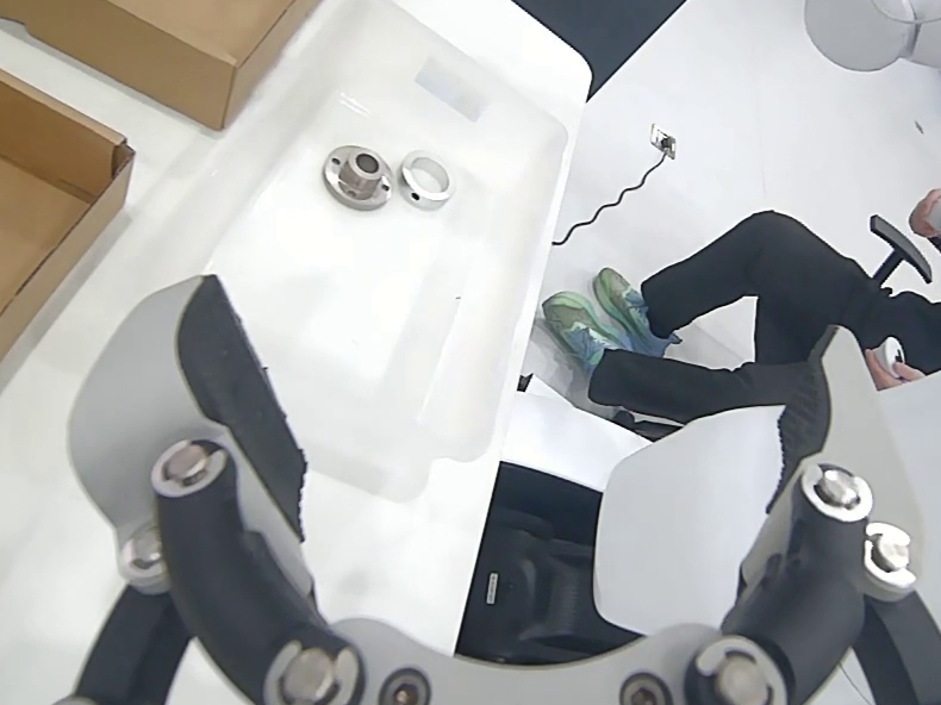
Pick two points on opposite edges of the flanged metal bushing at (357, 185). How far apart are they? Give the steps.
True size ≈ 5.0 cm
Opposite edges: (357, 147), (357, 210)
Apparent size = 210 - 147 = 63 px
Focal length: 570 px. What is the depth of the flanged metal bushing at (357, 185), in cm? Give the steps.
Distance = focal length * true size / apparent size = 570 * 5.0 / 63 = 45.2 cm
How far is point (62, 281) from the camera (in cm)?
31.3
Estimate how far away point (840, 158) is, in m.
3.266
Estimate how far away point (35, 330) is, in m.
0.297
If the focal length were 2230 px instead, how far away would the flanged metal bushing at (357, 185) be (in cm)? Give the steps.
Distance = focal length * true size / apparent size = 2230 * 5.0 / 63 = 177.0 cm
